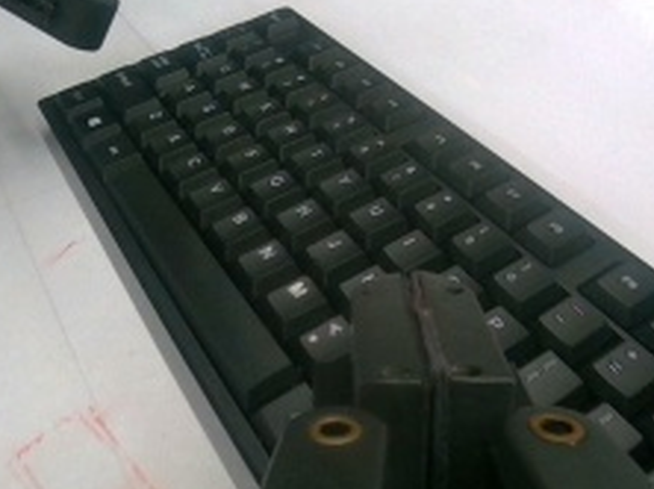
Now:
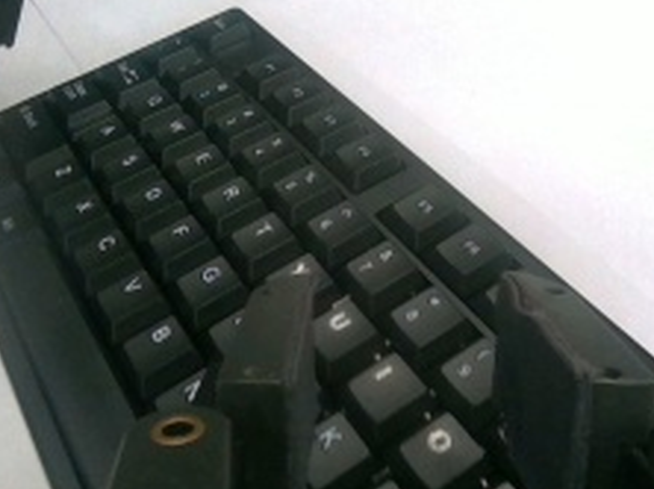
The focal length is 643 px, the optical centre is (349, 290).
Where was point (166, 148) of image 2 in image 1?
[236, 101]
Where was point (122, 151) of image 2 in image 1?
[201, 103]
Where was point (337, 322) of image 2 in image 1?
[374, 211]
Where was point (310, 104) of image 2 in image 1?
[350, 72]
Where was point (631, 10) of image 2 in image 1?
[608, 19]
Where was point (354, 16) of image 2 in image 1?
[381, 19]
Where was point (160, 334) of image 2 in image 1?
[240, 219]
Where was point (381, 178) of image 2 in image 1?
[407, 123]
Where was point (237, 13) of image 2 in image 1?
[287, 10]
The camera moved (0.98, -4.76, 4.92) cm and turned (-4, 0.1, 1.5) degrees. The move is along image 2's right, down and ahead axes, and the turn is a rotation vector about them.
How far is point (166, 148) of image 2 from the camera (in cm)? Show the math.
Same point in image 1: (236, 101)
Lens distortion: small
Without the rotation = (236, 101) rotated by (4, -0.1, -1.5) degrees = (227, 54)
Disparity in y = 54 − 148 = -94 px
Pixels from centre = 54 − 290 = -236 px
Depth = (focal length × move down − pixels from centre × move ahead) / disparity = (643 × (-4.76) − (-236) × 4.92) / (-94) = (-3060.68 − (-1161.12)) / (-94) = -1899.56 / (-94) = 20.2 cm
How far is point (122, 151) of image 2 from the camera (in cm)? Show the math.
Same point in image 1: (201, 103)
Lens distortion: small
Without the rotation = (201, 103) rotated by (4, -0.1, -1.5) degrees = (191, 57)
Disparity in y = 57 − 151 = -94 px
Pixels from centre = 57 − 290 = -233 px
Depth = (focal length × move down − pixels from centre × move ahead) / disparity = (643 × (-4.76) − (-233) × 4.92) / (-94) = (-3060.68 − (-1146.36)) / (-94) = -1914.32 / (-94) = 20.4 cm
